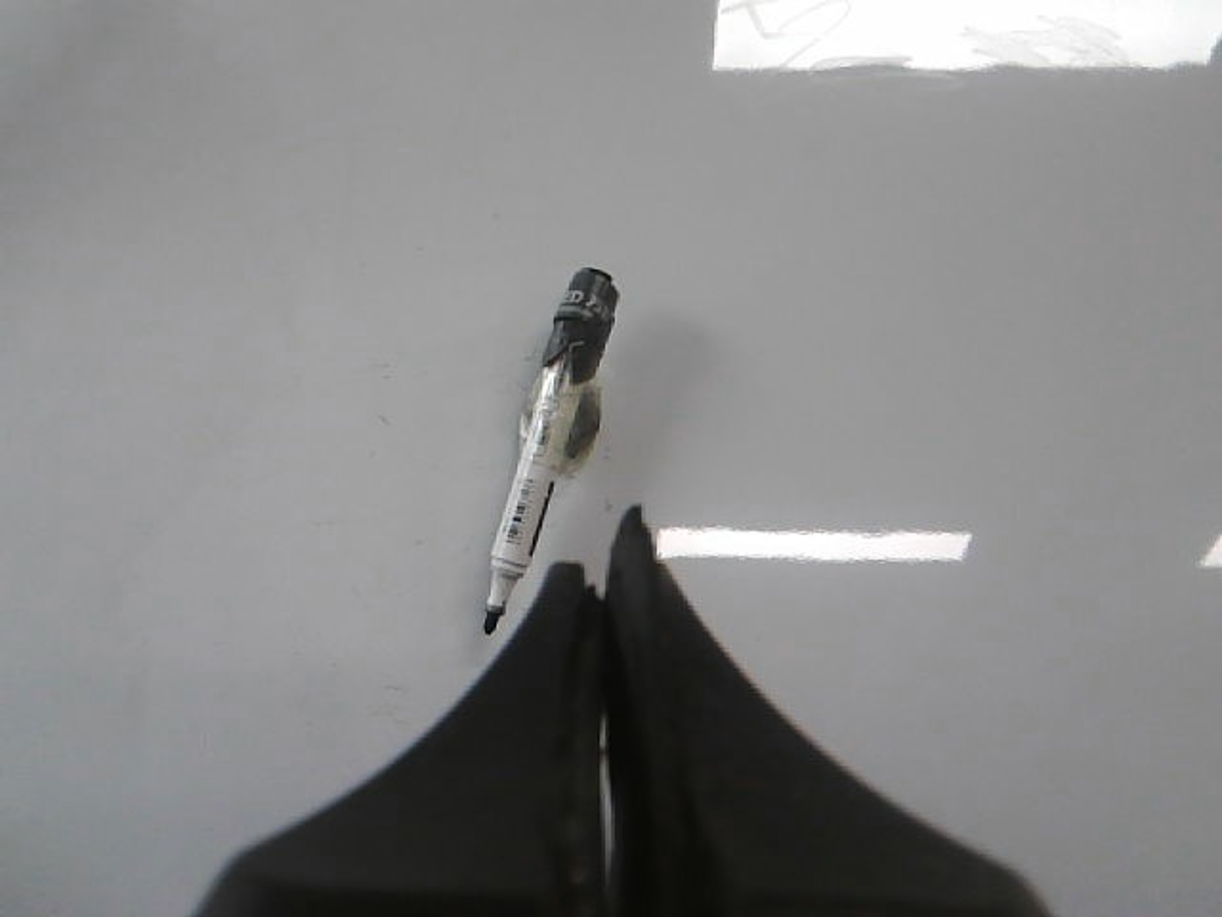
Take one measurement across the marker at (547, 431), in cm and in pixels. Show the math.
Actual span ≈ 13.6 cm
Opposite edges: (484, 626), (599, 272)
Span in pixels = √((599 - 484)² + (626 - 272)²) = 372 px
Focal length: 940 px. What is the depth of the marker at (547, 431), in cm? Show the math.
Distance from the camera = focal length · actual span / span in pixels = 940 · 13.6 / 372 = 34.4 cm
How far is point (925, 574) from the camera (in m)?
0.35
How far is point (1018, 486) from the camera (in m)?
0.36
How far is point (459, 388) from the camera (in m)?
0.37
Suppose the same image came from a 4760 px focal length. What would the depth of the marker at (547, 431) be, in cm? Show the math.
Distance from the camera = focal length · actual span / span in pixels = 4760 · 13.6 / 372 = 174.0 cm
